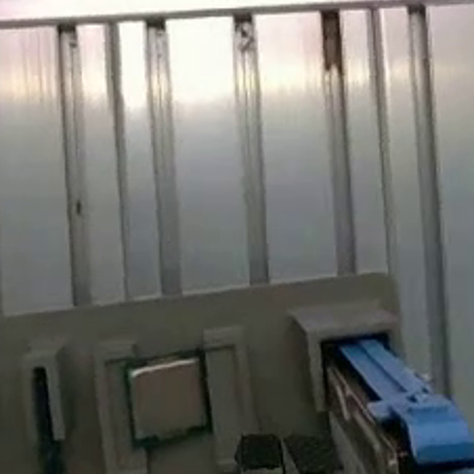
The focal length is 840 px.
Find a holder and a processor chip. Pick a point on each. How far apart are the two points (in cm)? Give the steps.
Holder: at (13, 363), depth ≈ 36.2 cm
Processor chip: at (166, 401), depth ≈ 35.6 cm
Offset across the image ≈ 6.9 cm
Depth offset = 36.2 - 35.6 = 0.6 cm
Distance = sqrt(offset across the image^2 + depth offset^2) = sqrt(6.9^2 + 0.6^2) = 6.9 cm
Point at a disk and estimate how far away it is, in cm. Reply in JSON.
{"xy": [405, 426], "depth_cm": 22.2}
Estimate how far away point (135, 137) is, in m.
0.377
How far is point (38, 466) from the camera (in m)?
0.357
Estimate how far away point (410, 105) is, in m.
0.381
